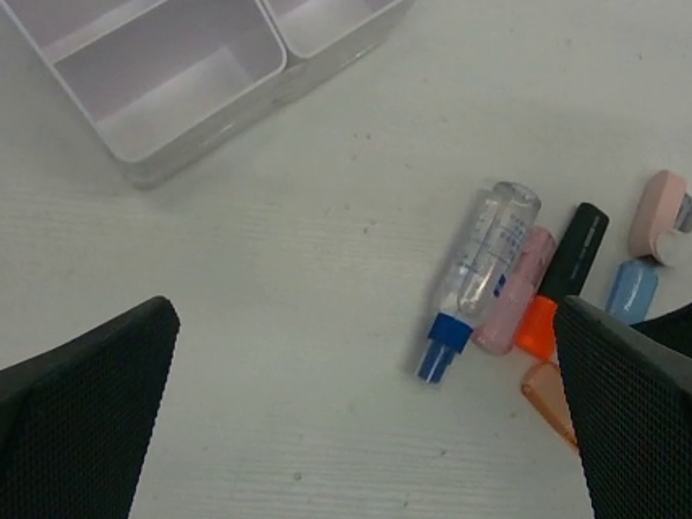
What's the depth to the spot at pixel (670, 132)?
0.435 m
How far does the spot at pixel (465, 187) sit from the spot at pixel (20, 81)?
0.262 m
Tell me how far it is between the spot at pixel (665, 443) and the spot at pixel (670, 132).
0.410 m
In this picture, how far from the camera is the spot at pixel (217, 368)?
0.355 m
